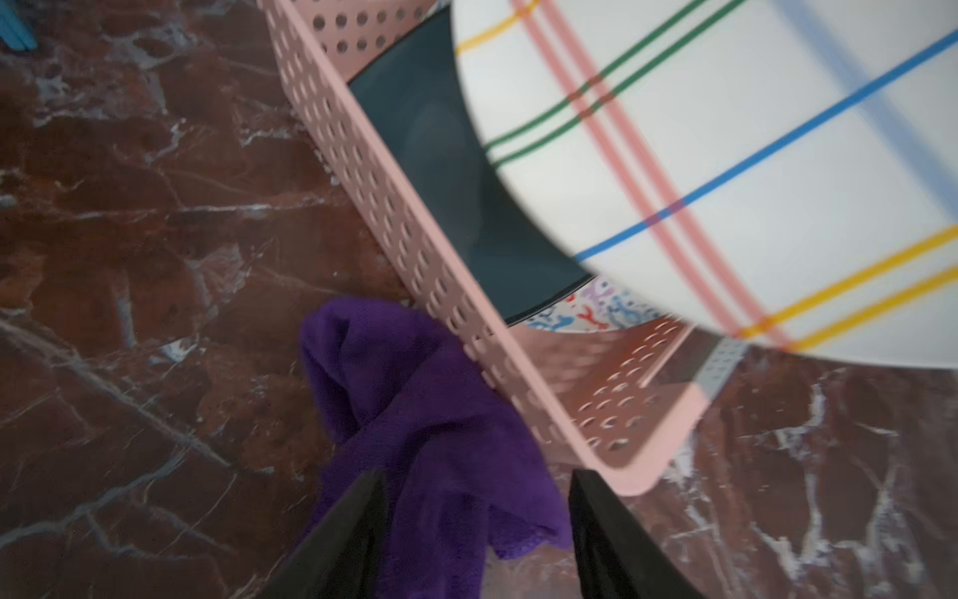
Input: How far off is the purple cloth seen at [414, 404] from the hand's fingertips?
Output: 5.9 cm
